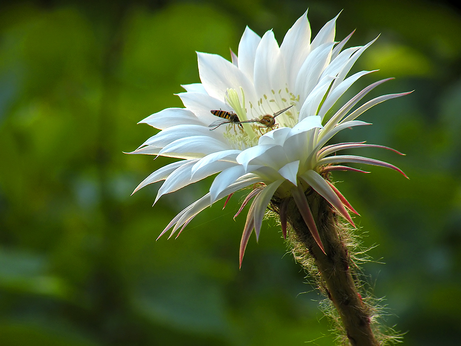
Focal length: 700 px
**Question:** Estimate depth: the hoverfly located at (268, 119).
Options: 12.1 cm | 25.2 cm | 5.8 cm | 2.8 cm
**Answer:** 25.2 cm

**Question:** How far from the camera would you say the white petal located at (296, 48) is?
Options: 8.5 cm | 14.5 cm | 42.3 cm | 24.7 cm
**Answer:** 24.7 cm

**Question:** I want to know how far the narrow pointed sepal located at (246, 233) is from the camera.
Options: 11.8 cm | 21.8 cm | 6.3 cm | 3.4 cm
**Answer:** 21.8 cm

